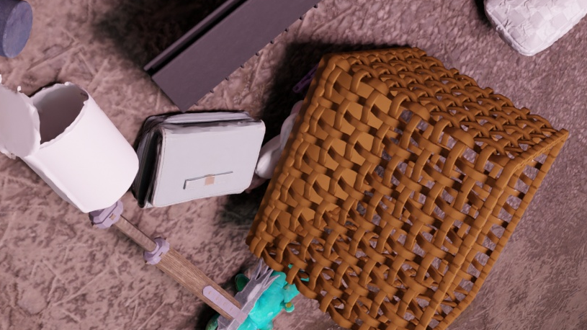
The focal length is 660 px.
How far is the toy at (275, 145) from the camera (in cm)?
75.2
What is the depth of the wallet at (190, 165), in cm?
69.2
